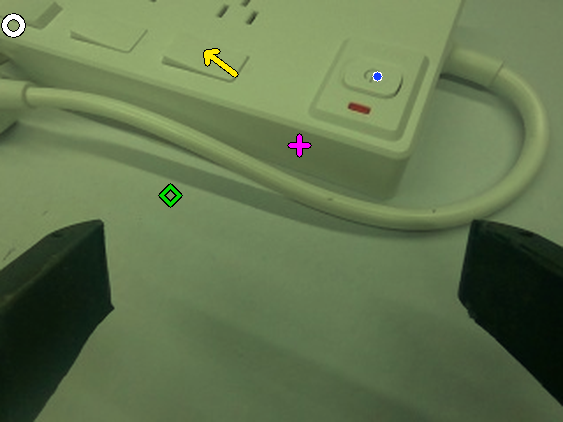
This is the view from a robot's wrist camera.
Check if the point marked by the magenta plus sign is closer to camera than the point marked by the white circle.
yep

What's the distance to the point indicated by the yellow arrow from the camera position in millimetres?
I'd say 136 millimetres.

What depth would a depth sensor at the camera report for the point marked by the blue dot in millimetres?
It's roughly 125 millimetres from the lens.

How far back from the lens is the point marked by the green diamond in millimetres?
The point marked by the green diamond sits about 137 millimetres away.

